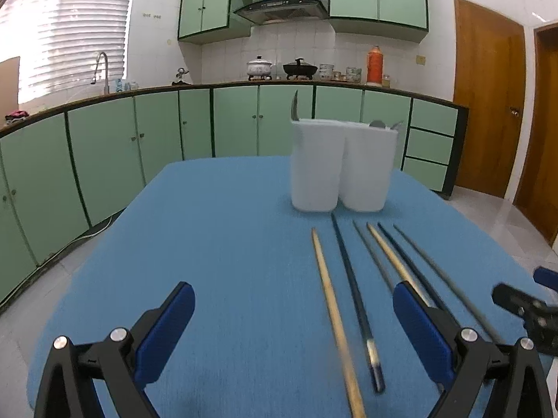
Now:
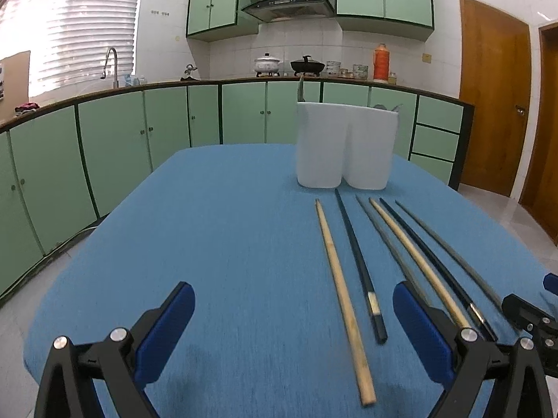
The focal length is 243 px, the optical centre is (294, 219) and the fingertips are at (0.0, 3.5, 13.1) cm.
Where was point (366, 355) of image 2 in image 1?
[364, 409]
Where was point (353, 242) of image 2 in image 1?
[350, 279]
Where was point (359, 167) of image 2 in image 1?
[355, 188]
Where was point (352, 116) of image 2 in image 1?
[349, 136]
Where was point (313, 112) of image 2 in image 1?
[308, 133]
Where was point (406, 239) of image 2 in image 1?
[405, 272]
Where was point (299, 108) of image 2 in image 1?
[294, 127]
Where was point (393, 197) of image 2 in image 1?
[391, 220]
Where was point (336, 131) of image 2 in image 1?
[333, 152]
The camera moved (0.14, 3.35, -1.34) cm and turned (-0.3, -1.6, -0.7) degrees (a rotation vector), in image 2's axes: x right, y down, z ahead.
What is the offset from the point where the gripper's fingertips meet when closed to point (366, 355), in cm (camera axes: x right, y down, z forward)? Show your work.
Same point in image 1: (364, 409)
Lens distortion: too large to triangulate
Depth ~ 12.9 cm
Right of the camera ~ 4.4 cm
Down from the camera ~ 8.5 cm
Offset = (right, down, depth) - fingertips = (4.4, 8.5, 12.9) - (0.0, 3.5, 13.1) = (4.4, 5.0, -0.2) cm
Between the fingers? no
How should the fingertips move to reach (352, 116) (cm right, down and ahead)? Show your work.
Same point in image 1: (349, 136)
Lens distortion: too large to triangulate
Depth ~ 30.8 cm
Right of the camera ~ 8.0 cm
Down from the camera ~ -14.2 cm
Offset = (right, down, depth) - fingertips = (8.0, -14.2, 30.8) - (0.0, 3.5, 13.1) = (8.0, -17.7, 17.7) cm
Between the fingers? no
